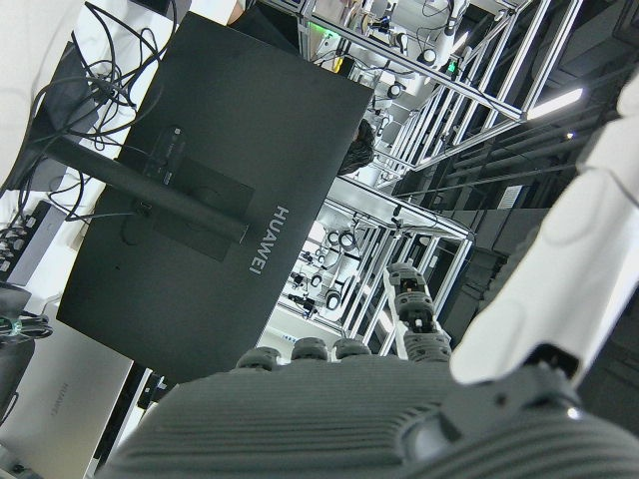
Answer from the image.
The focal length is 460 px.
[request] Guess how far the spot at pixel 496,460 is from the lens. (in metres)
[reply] around 0.080m
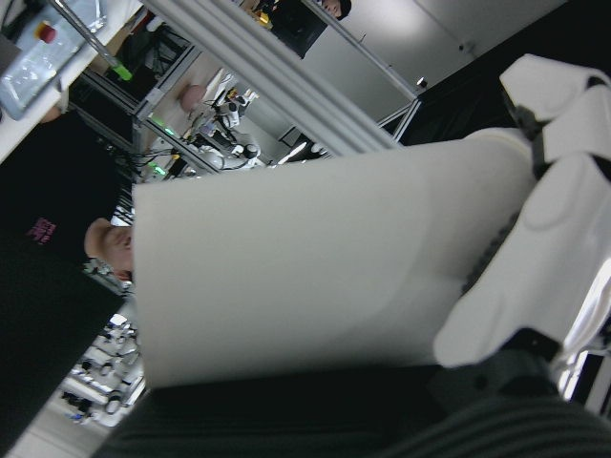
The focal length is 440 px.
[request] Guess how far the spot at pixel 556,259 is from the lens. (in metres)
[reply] around 0.086m
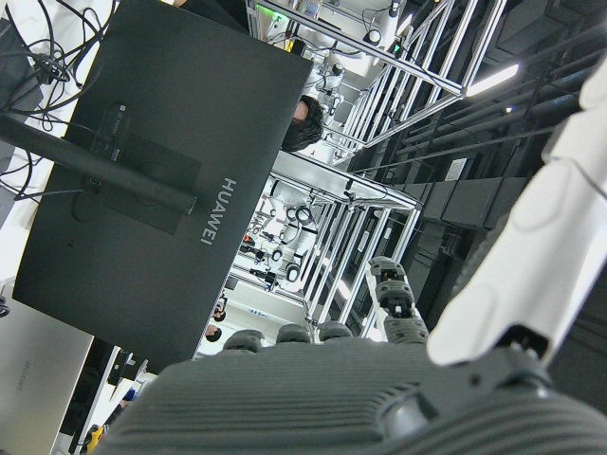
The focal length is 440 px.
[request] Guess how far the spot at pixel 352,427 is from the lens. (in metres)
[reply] around 0.120m
